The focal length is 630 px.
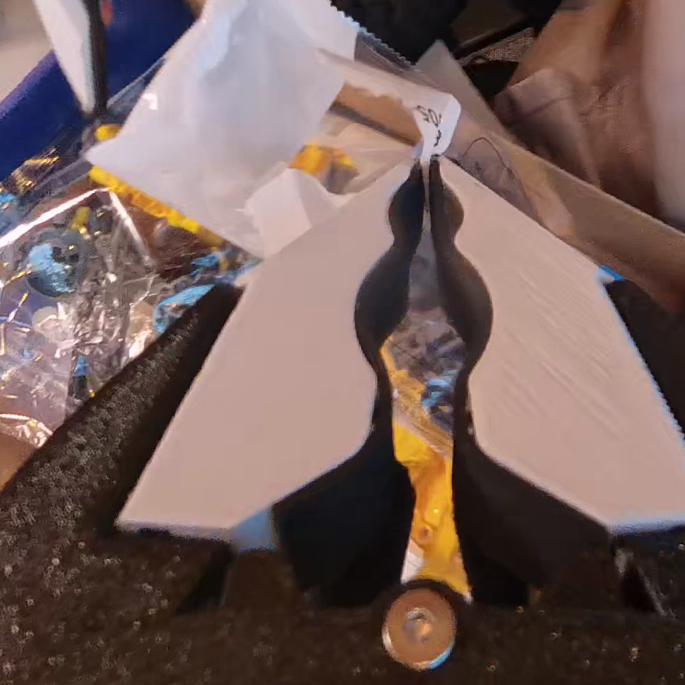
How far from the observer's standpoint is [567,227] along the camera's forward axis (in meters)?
0.296

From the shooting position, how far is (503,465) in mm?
71

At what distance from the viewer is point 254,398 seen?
3.26 inches

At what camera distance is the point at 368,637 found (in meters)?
0.057

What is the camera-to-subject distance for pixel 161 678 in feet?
0.188

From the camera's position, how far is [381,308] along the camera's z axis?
98mm

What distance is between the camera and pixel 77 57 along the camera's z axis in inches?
7.65
